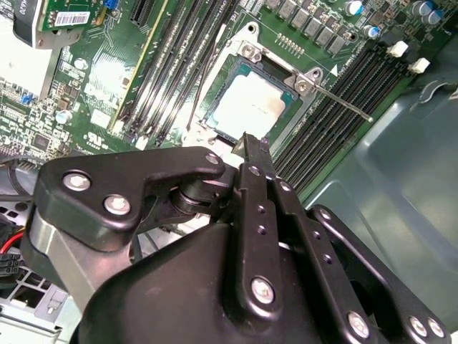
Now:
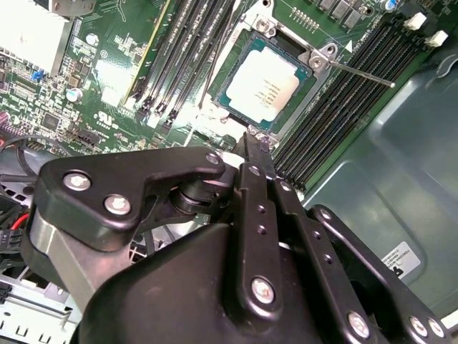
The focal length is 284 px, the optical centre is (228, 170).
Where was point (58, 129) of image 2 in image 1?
[48, 149]
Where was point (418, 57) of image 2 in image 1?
[402, 82]
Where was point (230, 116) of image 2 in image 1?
[217, 138]
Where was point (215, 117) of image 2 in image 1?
[202, 139]
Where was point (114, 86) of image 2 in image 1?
[103, 108]
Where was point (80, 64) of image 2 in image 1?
[69, 87]
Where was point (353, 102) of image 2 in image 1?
[339, 124]
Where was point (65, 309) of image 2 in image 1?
[55, 328]
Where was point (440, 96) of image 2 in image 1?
[423, 122]
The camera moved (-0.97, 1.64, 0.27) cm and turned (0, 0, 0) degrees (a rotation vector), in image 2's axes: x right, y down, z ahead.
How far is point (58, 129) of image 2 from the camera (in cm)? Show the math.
In image 1: (48, 149)
Lens distortion: small
Without the rotation = (48, 149) rotated by (0, 0, 0) degrees = (48, 149)
Shift in y = 149 - 129 = 20 px
Pixels from centre = 149 - 170 = -21 px
Depth = (focal length * move down - pixels from centre * move ahead) / shift = (284 * 1.64 - (-21) * 0.27) / 20 = (465.76 - (-5.67)) / 20 = 471.43 / 20 = 23.6 cm
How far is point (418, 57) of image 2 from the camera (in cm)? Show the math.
In image 1: (402, 82)
Lens distortion: small
Without the rotation = (402, 82) rotated by (0, 0, 0) degrees = (402, 82)
Shift in y = 82 - 57 = 25 px
Pixels from centre = 82 - 170 = -88 px
Depth = (focal length * move down - pixels from centre * move ahead) / shift = (284 * 1.64 - (-88) * 0.27) / 25 = (465.76 - (-23.76)) / 25 = 489.52 / 25 = 19.6 cm
